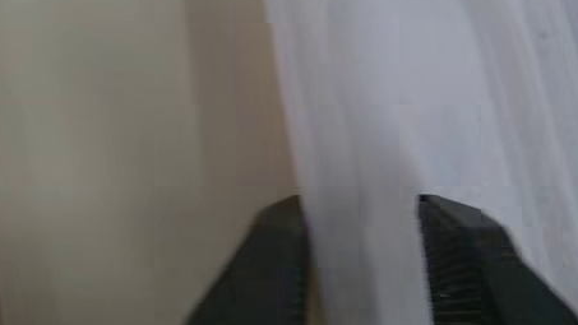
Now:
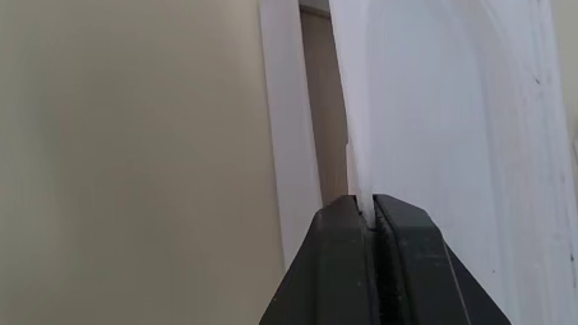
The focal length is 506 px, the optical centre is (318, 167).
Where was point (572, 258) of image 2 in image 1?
moved
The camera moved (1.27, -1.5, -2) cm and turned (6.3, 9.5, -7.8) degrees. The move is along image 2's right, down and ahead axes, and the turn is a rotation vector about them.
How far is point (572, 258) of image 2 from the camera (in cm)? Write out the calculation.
In image 1: it moved, so can't triangulate
Estimated depth: about 16.0 cm
